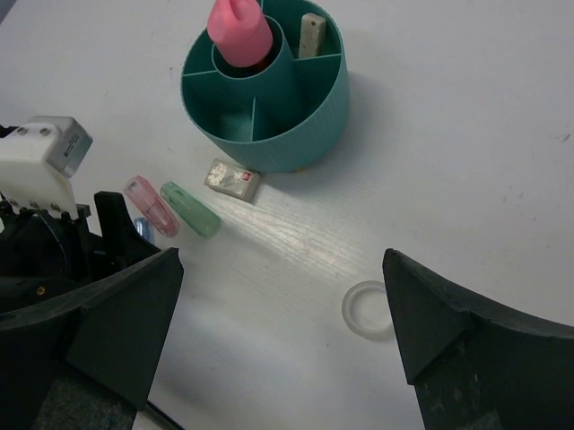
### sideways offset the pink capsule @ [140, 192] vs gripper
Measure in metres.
Left 0.171 metres.

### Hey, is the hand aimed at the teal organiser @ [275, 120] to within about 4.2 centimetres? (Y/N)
N.

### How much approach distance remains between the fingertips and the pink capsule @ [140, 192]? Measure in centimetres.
19.2 centimetres.

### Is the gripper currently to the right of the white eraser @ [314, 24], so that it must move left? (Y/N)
N.

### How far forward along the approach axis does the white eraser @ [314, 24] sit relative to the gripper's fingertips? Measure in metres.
0.237 metres.

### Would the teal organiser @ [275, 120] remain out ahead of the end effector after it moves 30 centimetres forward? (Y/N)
N.

